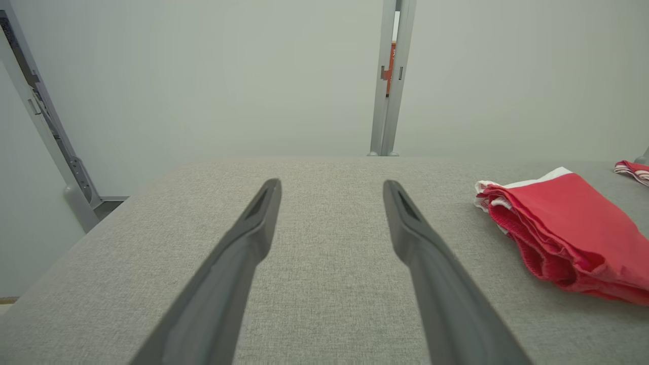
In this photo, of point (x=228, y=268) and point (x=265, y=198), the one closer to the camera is point (x=228, y=268).
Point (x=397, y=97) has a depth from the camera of 73.2 cm.
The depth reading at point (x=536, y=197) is 26.5 cm.
